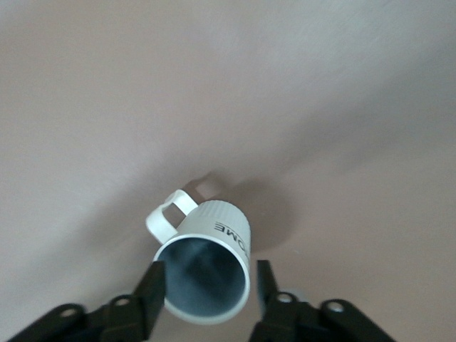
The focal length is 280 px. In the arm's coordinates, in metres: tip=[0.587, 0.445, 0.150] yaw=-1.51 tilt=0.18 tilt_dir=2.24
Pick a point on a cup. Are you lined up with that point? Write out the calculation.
Cup: pixel (201, 277)
Where the gripper would land: (223, 238)
Offset right in the image ≈ -0.023 m
Offset up in the image ≈ -0.049 m
Image right, in the arm's axes = (cos(yaw), sin(yaw)) = (cos(-1.51), sin(-1.51)) = (0.061, -0.998)
Image up, in the arm's axes = (-sin(yaw), cos(yaw)) = (0.998, 0.061)
Move = offset right × image right + offset up × image up = -0.023 × (0.061, -0.998) + (-0.049) × (0.998, 0.061) = (-0.050, 0.020) m
New position = tip + move = (0.587, 0.445) + (-0.050, 0.020) = (0.537, 0.465) m
Distance to move = √((-0.050)² + 0.020²) = 0.054 m
Lined up (within 0.02 m)? 0.054 ≥ 0.02, so no
